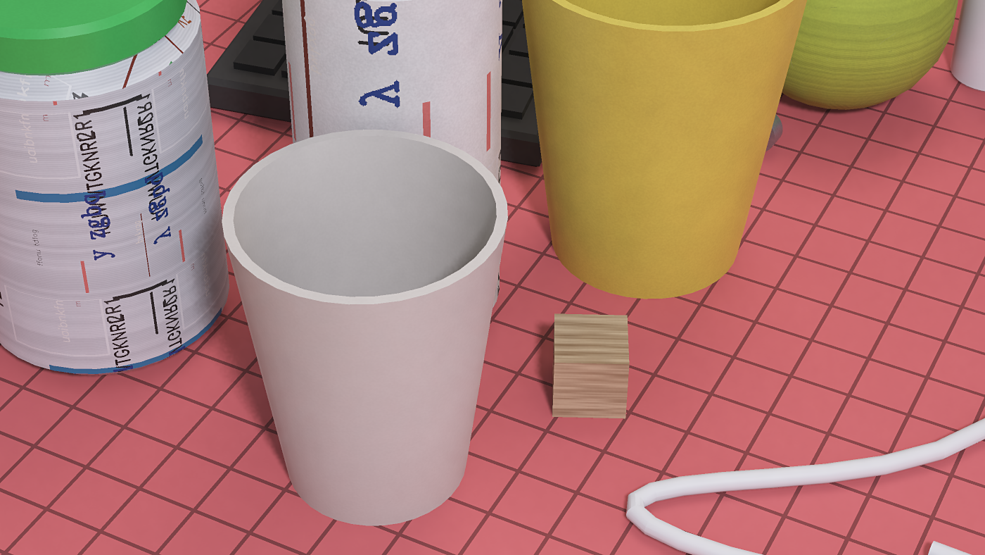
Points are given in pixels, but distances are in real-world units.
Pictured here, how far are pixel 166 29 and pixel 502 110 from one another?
0.173 meters

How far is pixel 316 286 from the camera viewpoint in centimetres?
55.4

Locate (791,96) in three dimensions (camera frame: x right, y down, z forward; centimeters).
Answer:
(11.0, -6.6, 69.5)

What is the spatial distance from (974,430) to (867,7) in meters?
0.165

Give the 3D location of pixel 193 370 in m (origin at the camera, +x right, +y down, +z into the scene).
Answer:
(-0.094, 0.029, 0.596)

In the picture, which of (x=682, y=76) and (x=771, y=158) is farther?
(x=771, y=158)

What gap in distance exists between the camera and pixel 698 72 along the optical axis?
1.819 feet

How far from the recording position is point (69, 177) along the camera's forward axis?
0.538 meters

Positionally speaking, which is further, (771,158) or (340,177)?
(771,158)

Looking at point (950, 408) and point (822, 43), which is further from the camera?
point (822, 43)

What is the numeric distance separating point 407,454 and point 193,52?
132 millimetres

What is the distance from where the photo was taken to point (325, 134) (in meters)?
0.550

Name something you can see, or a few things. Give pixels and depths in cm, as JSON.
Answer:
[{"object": "cup", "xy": [377, 358], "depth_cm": 49.3}]

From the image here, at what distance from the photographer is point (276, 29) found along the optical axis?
71.8 cm

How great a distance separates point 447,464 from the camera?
1.774 feet

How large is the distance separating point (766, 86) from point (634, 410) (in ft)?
0.349

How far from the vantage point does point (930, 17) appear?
0.667 m

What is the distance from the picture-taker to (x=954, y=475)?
56.3 cm
